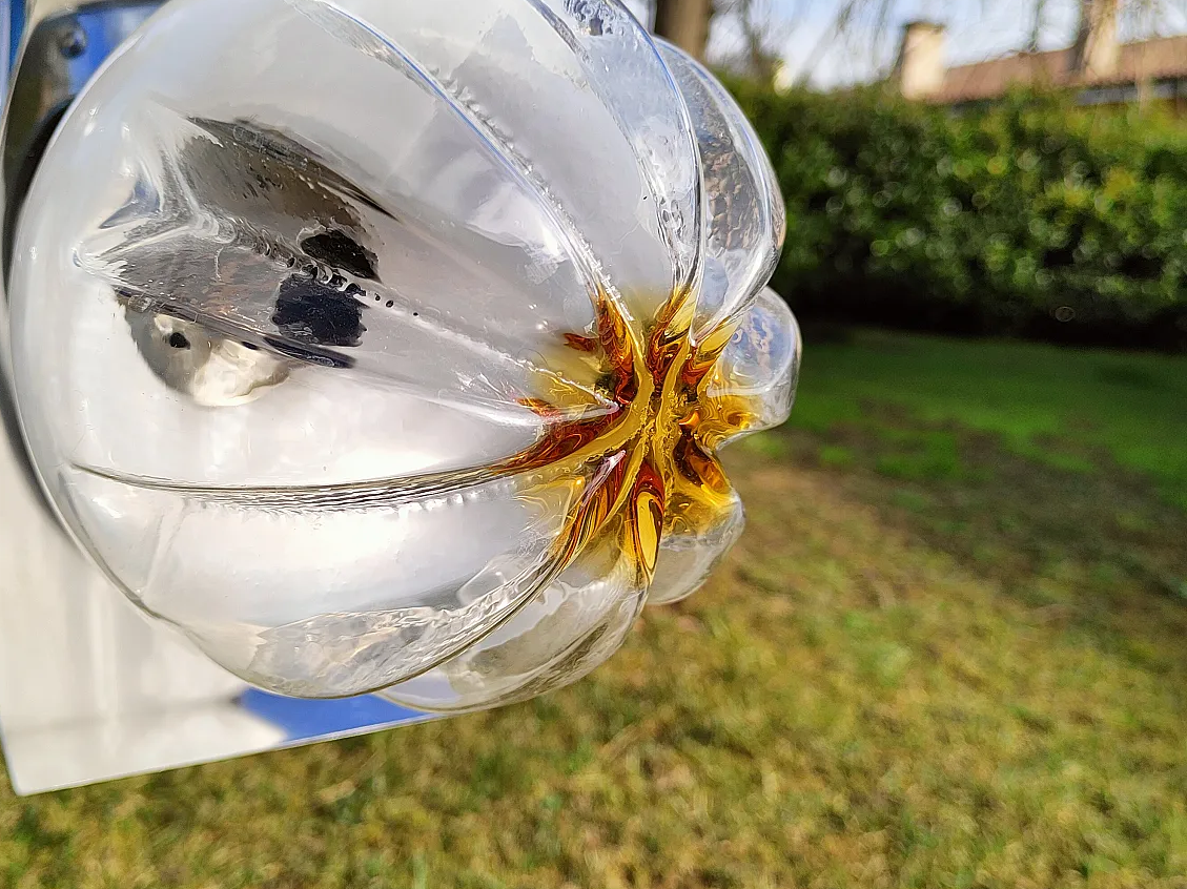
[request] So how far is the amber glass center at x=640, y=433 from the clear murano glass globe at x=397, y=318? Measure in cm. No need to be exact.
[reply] 5 cm
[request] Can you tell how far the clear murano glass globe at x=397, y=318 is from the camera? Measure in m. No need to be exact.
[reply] 0.28 m
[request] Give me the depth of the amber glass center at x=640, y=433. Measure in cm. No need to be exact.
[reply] 28 cm
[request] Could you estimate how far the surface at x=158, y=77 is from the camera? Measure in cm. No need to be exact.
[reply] 27 cm
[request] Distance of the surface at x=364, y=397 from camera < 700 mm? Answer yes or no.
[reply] yes
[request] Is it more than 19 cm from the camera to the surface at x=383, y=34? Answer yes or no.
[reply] yes
